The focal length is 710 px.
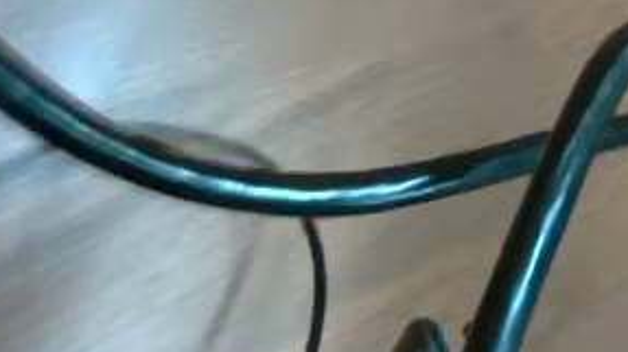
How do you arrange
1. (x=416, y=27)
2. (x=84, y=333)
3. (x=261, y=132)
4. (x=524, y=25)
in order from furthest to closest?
(x=524, y=25), (x=416, y=27), (x=261, y=132), (x=84, y=333)

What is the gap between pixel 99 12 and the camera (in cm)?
34.9

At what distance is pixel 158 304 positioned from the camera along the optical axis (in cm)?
35.9

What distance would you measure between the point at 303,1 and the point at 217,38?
51mm

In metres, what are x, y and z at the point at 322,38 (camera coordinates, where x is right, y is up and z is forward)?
(0.005, 0.075, 0.390)

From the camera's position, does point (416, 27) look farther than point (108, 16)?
Yes

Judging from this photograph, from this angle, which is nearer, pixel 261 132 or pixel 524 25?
pixel 261 132

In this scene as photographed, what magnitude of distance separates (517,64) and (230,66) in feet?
0.605

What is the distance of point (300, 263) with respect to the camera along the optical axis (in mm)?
385

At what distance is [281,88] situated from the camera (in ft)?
1.252

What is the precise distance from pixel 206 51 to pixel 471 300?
0.682 feet

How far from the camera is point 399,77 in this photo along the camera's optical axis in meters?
0.407

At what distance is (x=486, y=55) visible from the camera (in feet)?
1.415

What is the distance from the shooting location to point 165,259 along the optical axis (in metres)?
0.361

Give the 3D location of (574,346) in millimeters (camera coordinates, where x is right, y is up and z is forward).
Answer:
(170, -113, 454)

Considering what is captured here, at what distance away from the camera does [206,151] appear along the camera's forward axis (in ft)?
1.205

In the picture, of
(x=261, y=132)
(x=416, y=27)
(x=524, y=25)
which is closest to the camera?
(x=261, y=132)

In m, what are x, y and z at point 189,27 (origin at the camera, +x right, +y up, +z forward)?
(-0.059, 0.074, 0.364)

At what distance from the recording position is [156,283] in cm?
35.9

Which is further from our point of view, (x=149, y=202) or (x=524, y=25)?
(x=524, y=25)

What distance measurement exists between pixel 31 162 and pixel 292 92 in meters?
0.123
